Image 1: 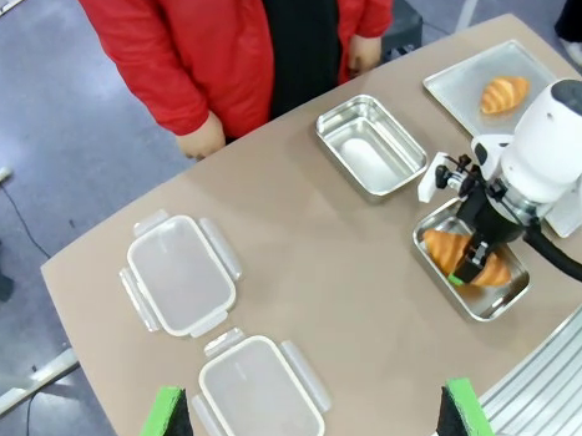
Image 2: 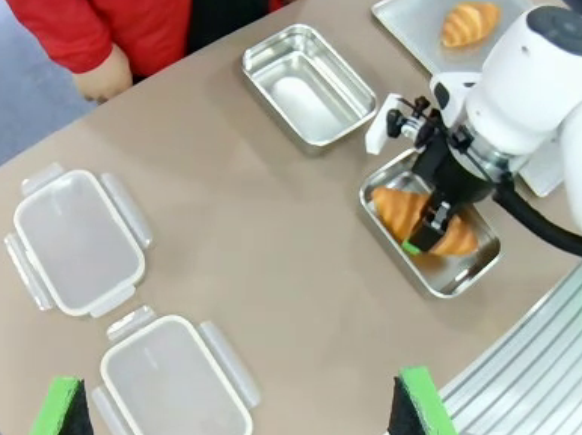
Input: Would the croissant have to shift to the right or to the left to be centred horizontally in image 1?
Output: left
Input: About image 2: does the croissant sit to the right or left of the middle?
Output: right
